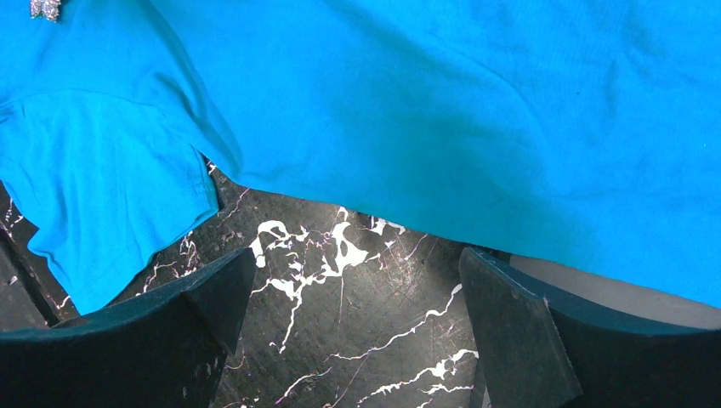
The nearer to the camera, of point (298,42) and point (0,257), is point (298,42).
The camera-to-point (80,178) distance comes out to 0.272 meters.
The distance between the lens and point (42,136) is 0.275 meters.
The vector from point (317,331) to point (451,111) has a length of 0.159 meters.
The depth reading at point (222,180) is 0.244 meters.
